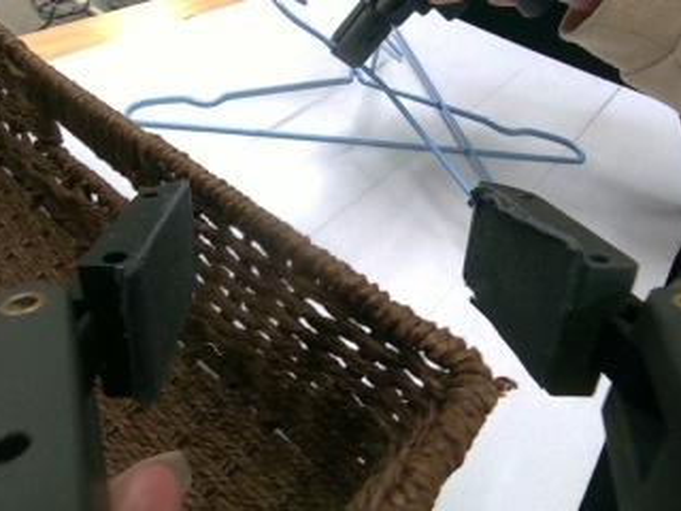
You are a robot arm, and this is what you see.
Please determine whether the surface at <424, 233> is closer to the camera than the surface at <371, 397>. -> nope
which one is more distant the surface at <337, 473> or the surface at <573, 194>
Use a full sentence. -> Of the surface at <337, 473> and the surface at <573, 194>, the one farther from the camera is the surface at <573, 194>.
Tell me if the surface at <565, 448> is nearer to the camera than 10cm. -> nope
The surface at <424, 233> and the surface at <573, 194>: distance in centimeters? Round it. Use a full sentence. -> The 3D distance between the surface at <424, 233> and the surface at <573, 194> comes to 15cm.
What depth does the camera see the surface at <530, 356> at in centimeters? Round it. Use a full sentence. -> Along the camera's viewing axis, the surface at <530, 356> is 9cm out.
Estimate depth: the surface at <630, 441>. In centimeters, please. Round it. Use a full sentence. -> In this image, the depth of the surface at <630, 441> is roughly 7cm.
